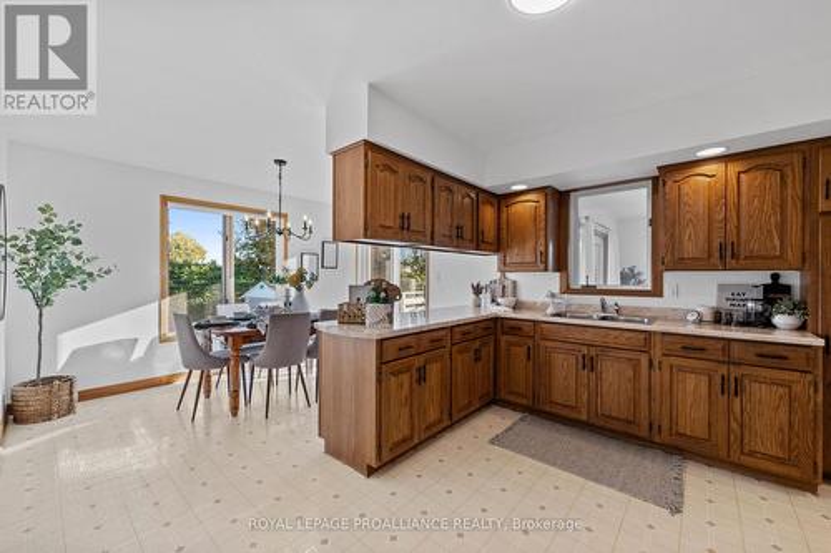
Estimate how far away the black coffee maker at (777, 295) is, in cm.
251.6
